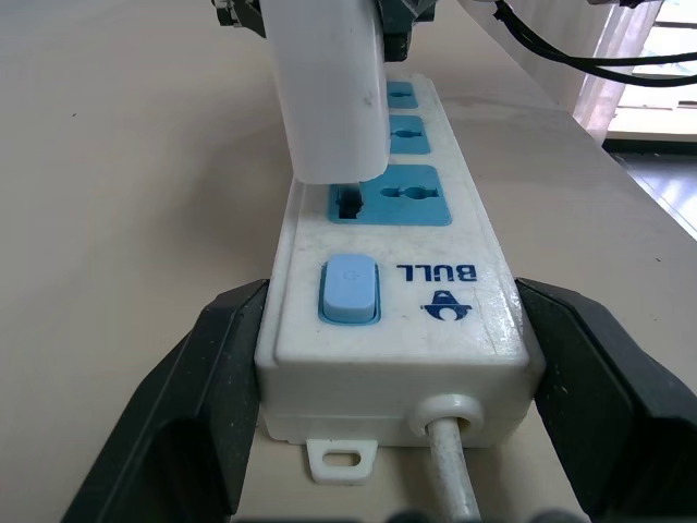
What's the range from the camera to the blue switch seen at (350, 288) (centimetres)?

9.0 centimetres.

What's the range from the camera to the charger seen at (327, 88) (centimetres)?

8.5 centimetres.

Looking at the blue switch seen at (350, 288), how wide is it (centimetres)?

1.2 centimetres.

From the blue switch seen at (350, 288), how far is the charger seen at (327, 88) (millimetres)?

40 millimetres.

